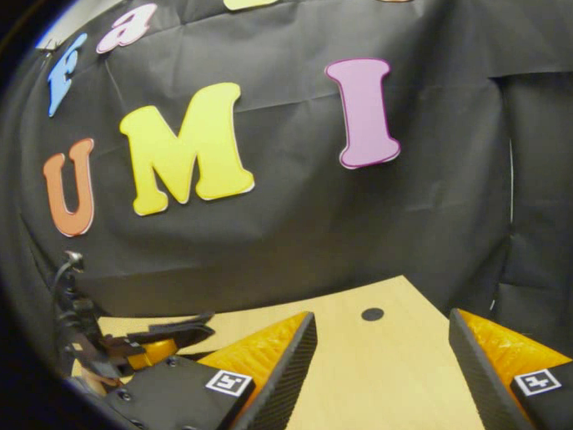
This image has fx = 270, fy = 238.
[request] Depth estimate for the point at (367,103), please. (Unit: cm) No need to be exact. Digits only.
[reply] 62
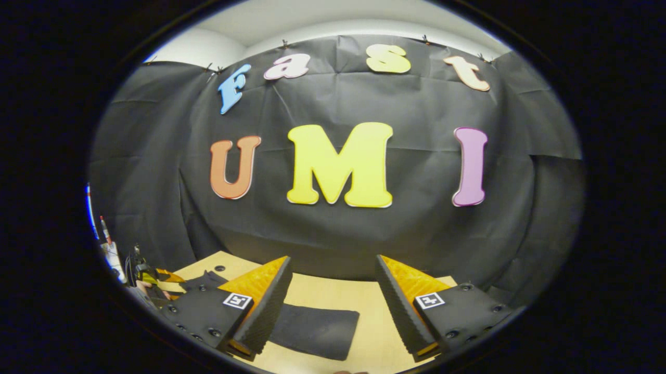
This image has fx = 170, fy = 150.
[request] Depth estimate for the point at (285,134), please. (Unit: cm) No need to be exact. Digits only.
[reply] 61
